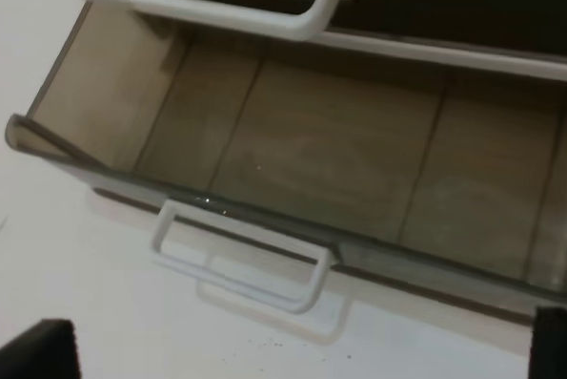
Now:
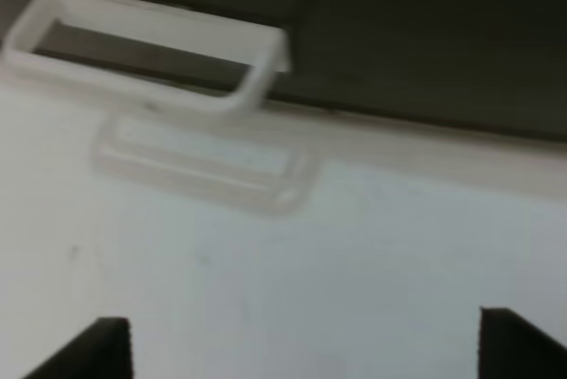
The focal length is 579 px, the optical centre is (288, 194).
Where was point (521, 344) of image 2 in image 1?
on the gripper
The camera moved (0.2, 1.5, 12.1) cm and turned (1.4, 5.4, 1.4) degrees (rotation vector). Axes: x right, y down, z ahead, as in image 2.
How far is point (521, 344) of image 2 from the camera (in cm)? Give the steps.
Match in image 1: it moves with the camera, so can't triangulate
Depth by eye: about 9.9 cm
